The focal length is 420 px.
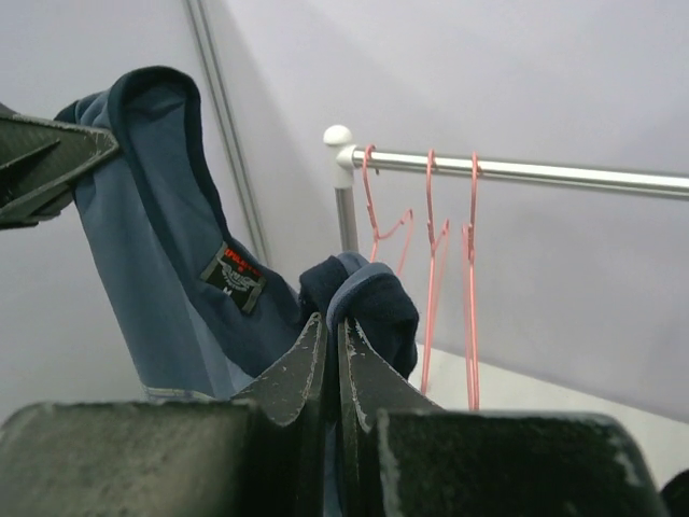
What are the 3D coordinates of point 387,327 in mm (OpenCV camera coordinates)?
(15, 23, 148)

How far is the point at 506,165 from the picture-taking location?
356 millimetres

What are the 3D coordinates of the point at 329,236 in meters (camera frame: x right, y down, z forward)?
(-0.033, -0.058, 0.958)

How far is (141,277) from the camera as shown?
259 mm

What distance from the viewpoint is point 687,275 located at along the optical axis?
0.62 meters

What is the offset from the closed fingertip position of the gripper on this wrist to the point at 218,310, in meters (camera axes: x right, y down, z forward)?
(-0.071, 0.009, 0.100)

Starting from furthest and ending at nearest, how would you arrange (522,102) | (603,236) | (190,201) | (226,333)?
(603,236) → (522,102) → (190,201) → (226,333)

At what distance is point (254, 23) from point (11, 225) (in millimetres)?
667

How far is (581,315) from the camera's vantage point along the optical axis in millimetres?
738

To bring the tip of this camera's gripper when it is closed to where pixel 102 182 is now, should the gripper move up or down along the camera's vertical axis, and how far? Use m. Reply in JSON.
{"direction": "up", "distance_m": 0.070}

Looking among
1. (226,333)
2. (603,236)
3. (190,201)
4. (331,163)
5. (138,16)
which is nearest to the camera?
(226,333)

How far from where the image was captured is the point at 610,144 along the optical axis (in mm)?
579

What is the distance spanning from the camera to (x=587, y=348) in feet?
2.51

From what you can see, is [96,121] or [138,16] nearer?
[96,121]

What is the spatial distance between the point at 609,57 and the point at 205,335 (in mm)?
589

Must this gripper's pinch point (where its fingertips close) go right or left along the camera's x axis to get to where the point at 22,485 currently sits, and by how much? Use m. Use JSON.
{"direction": "left", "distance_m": 0.019}

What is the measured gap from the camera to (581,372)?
31.34 inches

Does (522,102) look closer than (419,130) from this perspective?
Yes

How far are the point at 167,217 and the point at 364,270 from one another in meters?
0.17

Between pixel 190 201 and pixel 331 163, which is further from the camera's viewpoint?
pixel 331 163

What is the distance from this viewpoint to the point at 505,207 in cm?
71.2

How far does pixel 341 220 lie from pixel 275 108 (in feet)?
1.55

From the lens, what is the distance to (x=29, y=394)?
0.70 m

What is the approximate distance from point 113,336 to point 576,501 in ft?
2.98

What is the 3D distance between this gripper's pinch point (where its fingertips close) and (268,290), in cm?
12.4

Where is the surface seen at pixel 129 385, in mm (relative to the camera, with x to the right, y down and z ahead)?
(-436, 249, 849)

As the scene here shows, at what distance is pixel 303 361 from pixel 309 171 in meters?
0.83
